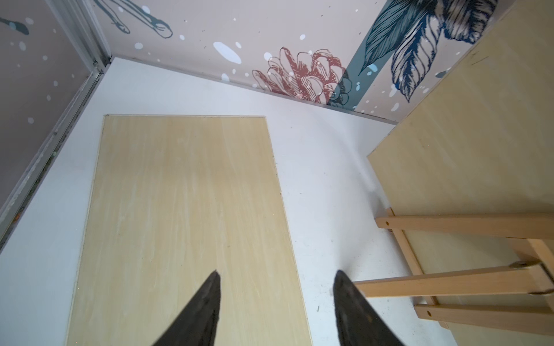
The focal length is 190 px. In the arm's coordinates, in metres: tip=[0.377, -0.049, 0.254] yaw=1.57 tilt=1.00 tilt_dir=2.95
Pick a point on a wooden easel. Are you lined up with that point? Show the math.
Wooden easel: at (503, 276)
Where the gripper would land if lowered vertically: (232, 283)
Error right in the picture ≈ 0.232 m
Error up in the picture ≈ 0.003 m
Picture right, in the arm's axes = (cos(yaw), sin(yaw)) = (cos(1.57), sin(1.57)) = (0.001, 1.000)
Picture up, in the arm's axes = (-sin(yaw), cos(yaw)) = (-1.000, 0.001)
Move = error right × picture right + error up × picture up = 0.232 × (0.001, 1.000) + 0.003 × (-1.000, 0.001) = (-0.003, 0.232) m
Target = tip + move = (0.377, -0.049) + (-0.003, 0.232) = (0.374, 0.183) m
Length of the move = √((-0.003)² + 0.232²) = 0.232 m
Lined up (within 0.02 m)? 0.232 ≥ 0.02, so no
